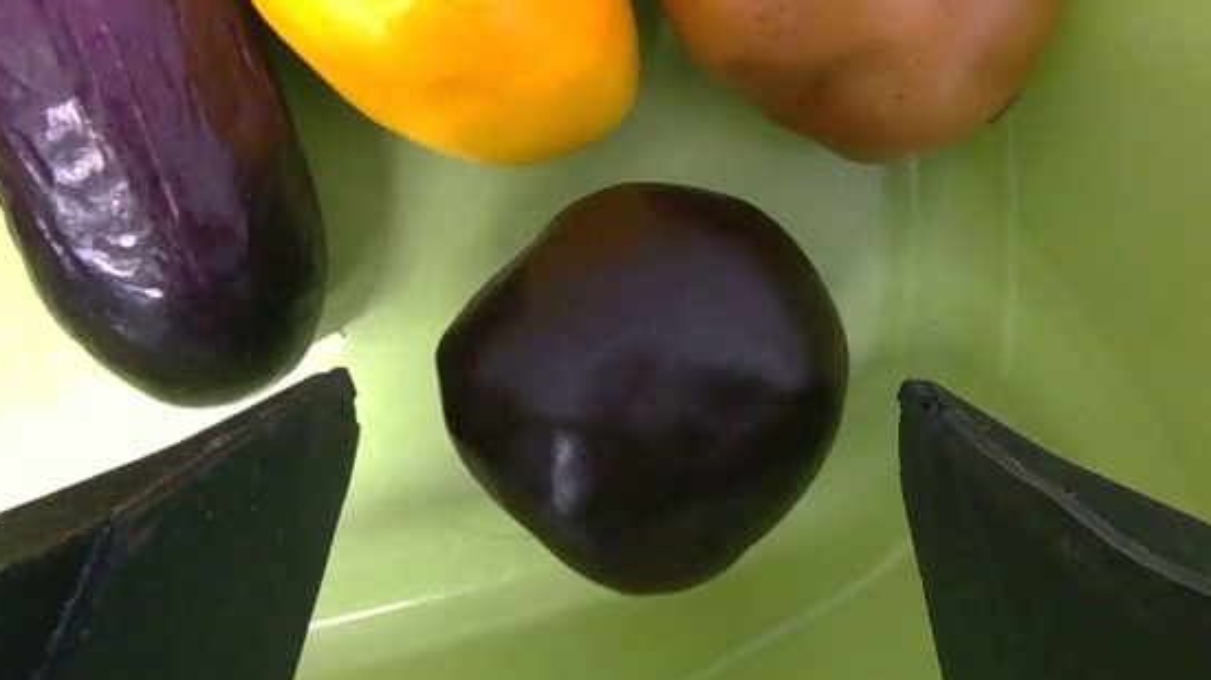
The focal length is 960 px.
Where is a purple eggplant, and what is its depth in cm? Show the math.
Pixel: (641, 353)
Endpoints: (511, 516), (798, 247)
Span in pixels = sqrt((798 - 511)^2 + (516 - 247)^2) = 393 px
Actual span ≈ 6.1 cm
Distance from the camera = focal length * actual span / span in pixels = 960 * 6.1 / 393 = 14.9 cm
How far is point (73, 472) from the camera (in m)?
0.181
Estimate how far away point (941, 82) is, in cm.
13.8
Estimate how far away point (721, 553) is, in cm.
15.0
